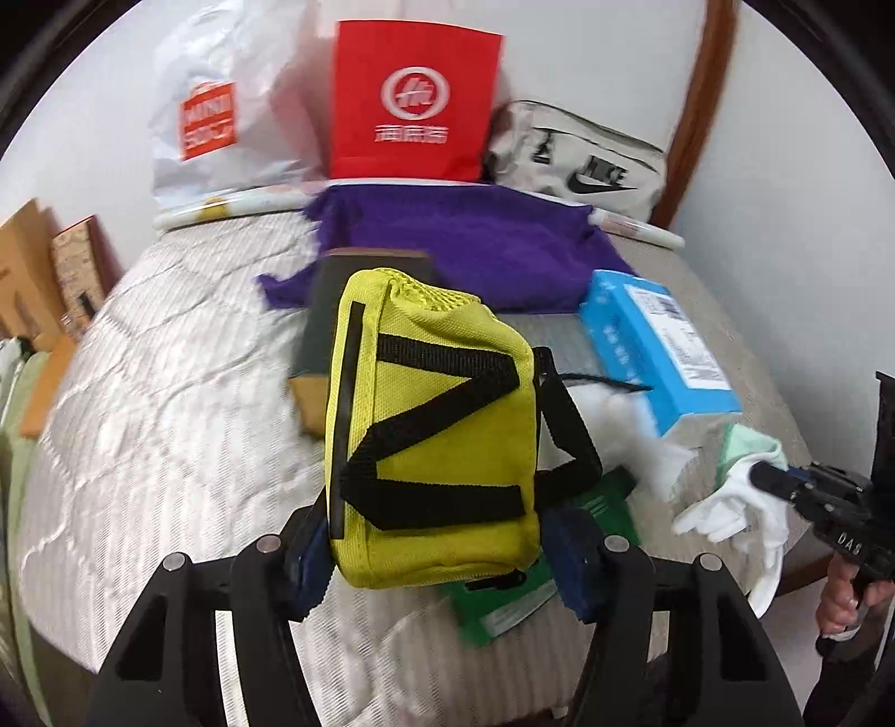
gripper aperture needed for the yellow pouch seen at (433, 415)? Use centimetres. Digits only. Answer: 6.1
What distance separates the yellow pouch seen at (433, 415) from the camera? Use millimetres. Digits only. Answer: 95
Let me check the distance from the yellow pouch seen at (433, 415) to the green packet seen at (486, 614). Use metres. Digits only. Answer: 0.121
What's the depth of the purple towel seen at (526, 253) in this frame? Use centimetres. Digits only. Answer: 36.7
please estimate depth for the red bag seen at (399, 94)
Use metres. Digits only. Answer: 0.335
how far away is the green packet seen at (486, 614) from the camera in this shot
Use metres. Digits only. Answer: 0.146
